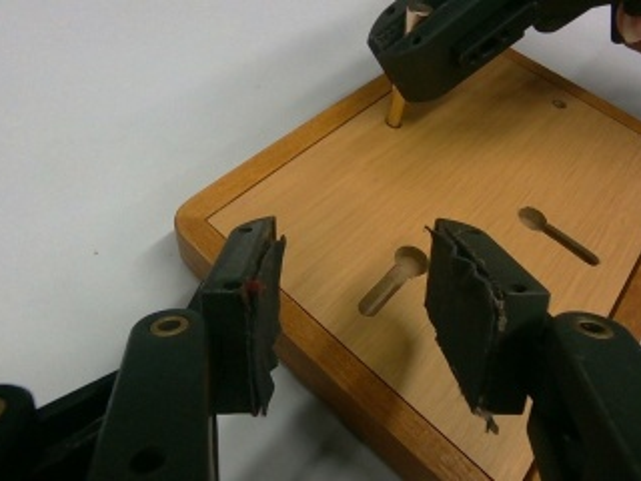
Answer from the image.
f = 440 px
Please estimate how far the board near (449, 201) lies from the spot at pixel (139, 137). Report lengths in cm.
11.8 cm

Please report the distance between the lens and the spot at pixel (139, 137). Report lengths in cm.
16.6 cm

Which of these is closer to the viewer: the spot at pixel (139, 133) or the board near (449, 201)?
The board near (449, 201)

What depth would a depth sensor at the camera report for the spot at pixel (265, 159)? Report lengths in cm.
14.1 cm

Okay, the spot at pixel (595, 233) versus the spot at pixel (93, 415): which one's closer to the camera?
The spot at pixel (93, 415)

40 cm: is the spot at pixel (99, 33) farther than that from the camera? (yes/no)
No

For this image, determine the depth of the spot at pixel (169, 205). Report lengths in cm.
15.0 cm

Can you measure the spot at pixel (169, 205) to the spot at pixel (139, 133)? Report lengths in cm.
3.8 cm

